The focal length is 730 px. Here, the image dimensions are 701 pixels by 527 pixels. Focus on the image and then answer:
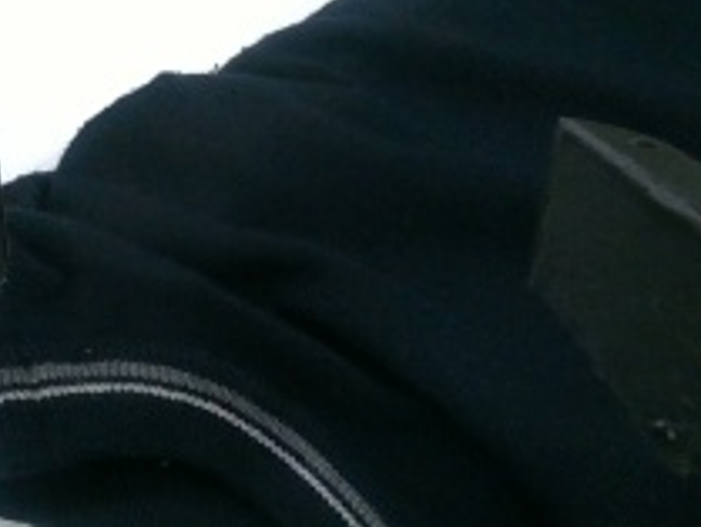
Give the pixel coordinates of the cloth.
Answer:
(266,417)

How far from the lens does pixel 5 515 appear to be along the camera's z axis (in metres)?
0.167

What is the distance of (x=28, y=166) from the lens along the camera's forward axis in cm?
24.4

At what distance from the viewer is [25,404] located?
0.166 metres

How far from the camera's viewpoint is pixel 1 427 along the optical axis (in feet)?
0.538

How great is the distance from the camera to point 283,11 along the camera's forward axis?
12.17 inches
